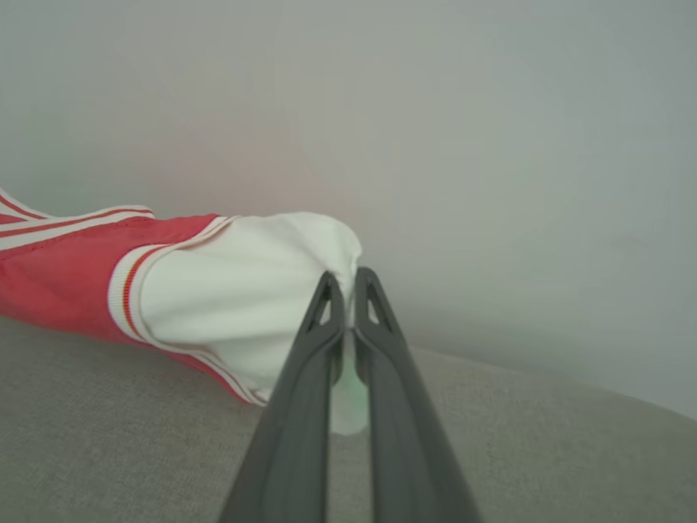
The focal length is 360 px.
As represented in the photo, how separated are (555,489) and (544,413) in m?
0.061

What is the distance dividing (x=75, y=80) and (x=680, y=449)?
25.29 inches

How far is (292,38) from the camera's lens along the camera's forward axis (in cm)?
28.5

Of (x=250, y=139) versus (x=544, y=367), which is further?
(x=544, y=367)

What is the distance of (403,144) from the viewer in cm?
32.4

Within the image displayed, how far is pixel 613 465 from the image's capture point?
25.4cm

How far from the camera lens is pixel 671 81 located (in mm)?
258

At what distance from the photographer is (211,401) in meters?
0.256

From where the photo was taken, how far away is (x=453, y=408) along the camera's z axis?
276mm

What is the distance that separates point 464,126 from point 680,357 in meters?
0.406

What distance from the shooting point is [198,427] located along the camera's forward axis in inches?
9.42

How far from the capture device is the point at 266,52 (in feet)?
0.967

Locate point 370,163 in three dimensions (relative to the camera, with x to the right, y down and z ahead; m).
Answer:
(0.021, -0.094, 0.340)

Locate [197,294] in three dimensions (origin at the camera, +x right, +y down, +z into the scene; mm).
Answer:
(-58, 13, 135)

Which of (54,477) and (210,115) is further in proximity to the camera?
(210,115)

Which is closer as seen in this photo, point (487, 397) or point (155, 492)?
point (155, 492)

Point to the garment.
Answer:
[48,269]

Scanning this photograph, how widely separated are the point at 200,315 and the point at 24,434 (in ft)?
0.658
